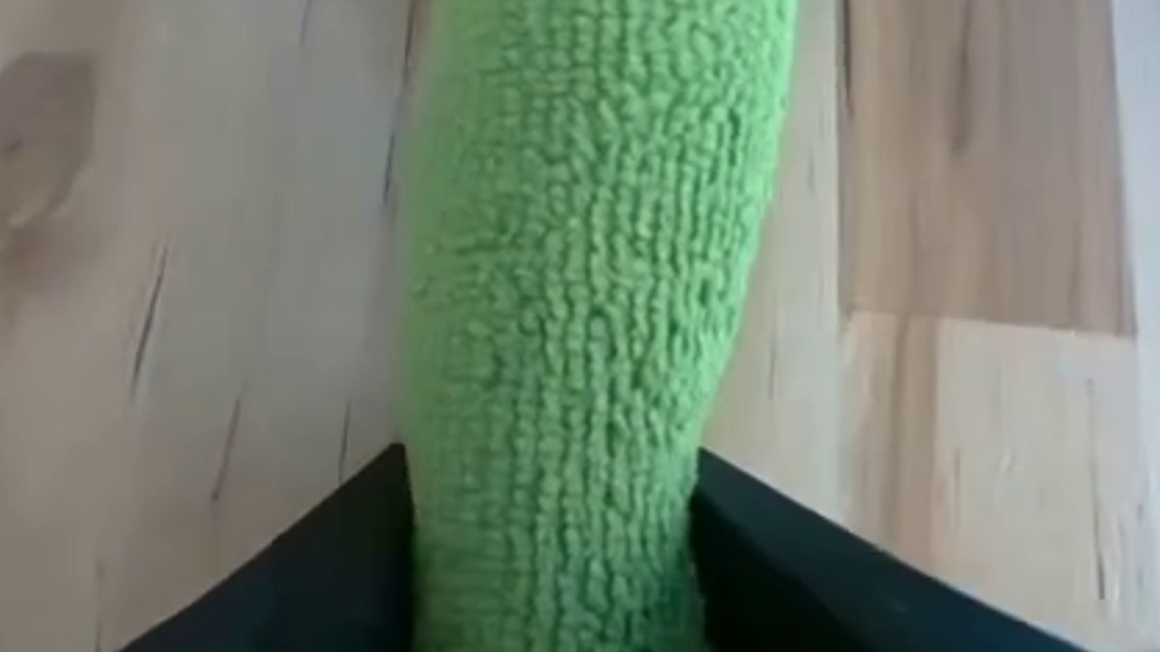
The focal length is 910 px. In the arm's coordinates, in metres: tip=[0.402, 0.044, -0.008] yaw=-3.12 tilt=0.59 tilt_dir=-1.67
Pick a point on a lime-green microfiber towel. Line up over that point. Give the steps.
Lime-green microfiber towel: pixel (589, 178)
Spot straight below the gripper: (551, 479)
Gap right in the image ≈ 0.000 m
Gap up in the image ≈ 0.028 m
Image right, in the arm's axes = (cos(yaw), sin(yaw)) = (cos(-3.12), sin(-3.12)) = (-1.000, -0.022)
Image up, in the arm's axes = (-sin(yaw), cos(yaw)) = (0.022, -1.000)
Move = gap right × image right + gap up × image up = 0.000 × (-1.000, -0.022) + 0.028 × (0.022, -1.000) = (0.001, -0.028) m
New position = tip + move = (0.402, 0.044) + (0.001, -0.028) = (0.403, 0.016) m
Distance to move = √(0.001² + (-0.028)²) = 0.028 m
Lined up before the move (within 0.02 m)? 0.028 ≥ 0.02, so no
